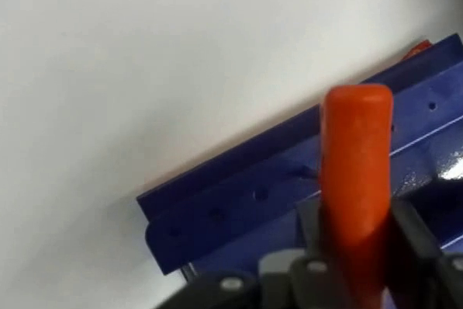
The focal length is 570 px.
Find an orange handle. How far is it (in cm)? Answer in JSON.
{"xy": [357, 151], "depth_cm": 14.6}
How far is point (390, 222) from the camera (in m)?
0.154
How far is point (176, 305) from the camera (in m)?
0.111
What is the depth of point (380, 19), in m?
0.328
